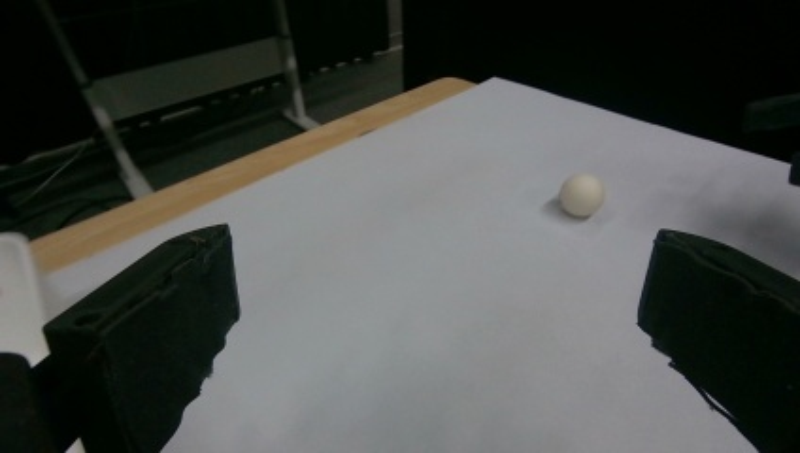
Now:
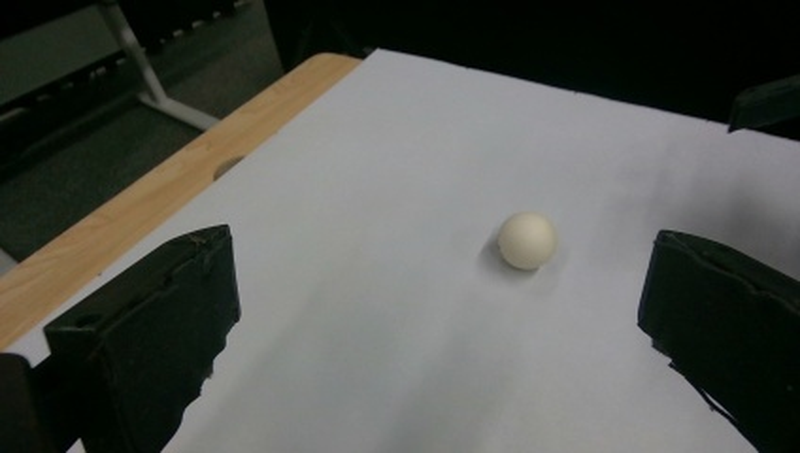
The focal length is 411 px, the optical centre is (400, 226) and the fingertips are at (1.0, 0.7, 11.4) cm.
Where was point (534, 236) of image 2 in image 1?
[587, 190]
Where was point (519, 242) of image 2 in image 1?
[575, 194]
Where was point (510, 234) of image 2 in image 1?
[569, 188]
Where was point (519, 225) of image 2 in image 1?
[577, 182]
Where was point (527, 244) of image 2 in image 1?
[580, 195]
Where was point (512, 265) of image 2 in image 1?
[568, 212]
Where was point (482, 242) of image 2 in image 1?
[546, 198]
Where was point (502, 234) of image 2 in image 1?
[563, 189]
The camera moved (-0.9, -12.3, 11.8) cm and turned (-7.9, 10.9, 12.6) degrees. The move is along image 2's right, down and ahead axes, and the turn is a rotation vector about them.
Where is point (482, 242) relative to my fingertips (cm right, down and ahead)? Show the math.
In image 1: (546, 198)
Lens distortion: small
Without the rotation = (546, 198) rotated by (7.9, -10.9, -12.6) degrees = (450, 121)
Disparity in y = 121 - 242 = -121 px
Pixels from centre = 121 - 226 = -105 px
Depth = (focal length * move down - pixels from centre * move ahead) / disparity = (411 * (-12.3) - (-105) * 11.8) / (-121) = (-5055.3 - (-1239)) / (-121) = -3816.3 / (-121) = 31.5 cm
Right of the camera = (x - centre x) * depth / focal length = (482 - 400) * 31.5 / 411 = 6.3 cm
Down from the camera = (y - centre y) * depth / focal length = (242 - 226) * 31.5 / 411 = 1.2 cm
Offset = (right, down, depth) - fingertips = (6.3, 1.2, 31.5) - (1.0, 0.7, 11.4) = (5.3, 0.5, 20.1) cm
If I closed now, would that point be between the fingertips? no
